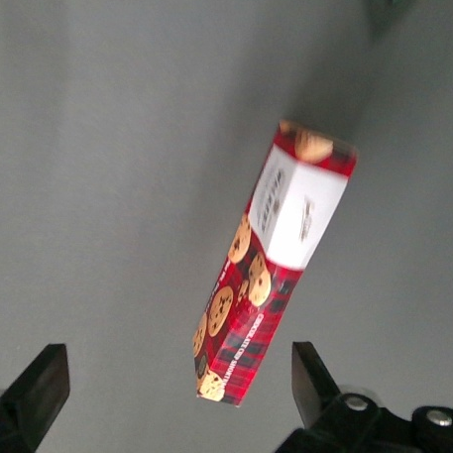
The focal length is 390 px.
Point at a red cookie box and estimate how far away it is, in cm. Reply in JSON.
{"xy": [275, 260], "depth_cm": 29.7}
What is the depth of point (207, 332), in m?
0.376
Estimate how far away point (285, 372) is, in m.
0.434
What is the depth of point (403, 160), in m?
0.352
